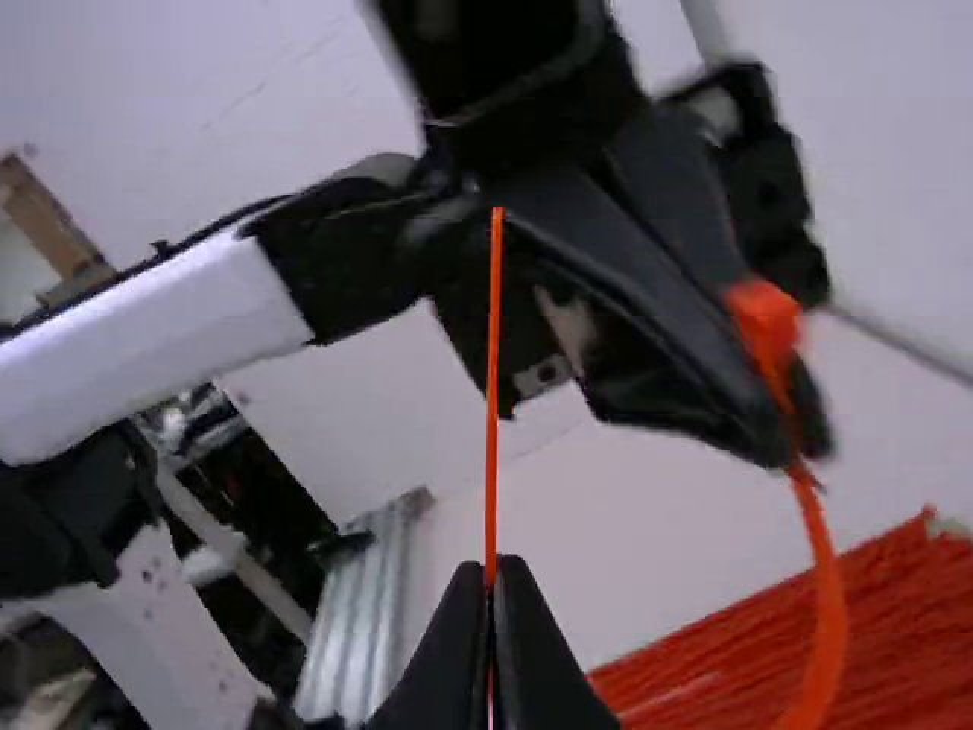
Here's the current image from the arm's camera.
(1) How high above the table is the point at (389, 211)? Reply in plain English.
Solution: Its height is 45.4 centimetres.
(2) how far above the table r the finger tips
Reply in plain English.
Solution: I'd estimate 41.2 centimetres.
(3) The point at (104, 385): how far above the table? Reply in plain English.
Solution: Its height is 45.2 centimetres.
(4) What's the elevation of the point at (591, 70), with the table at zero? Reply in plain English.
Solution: Its height is 46.5 centimetres.
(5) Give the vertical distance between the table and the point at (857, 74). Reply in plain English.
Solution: It's 31.1 centimetres up.
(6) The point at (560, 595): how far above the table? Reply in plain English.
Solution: It's 0.0 centimetres up.
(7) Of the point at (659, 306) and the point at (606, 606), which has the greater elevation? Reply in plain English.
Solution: The point at (659, 306) is higher.
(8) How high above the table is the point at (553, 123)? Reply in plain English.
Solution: Its height is 46.0 centimetres.
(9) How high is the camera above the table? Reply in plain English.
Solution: The camera is at 47.6 centimetres.
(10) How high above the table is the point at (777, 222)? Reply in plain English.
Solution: It's 40.8 centimetres up.
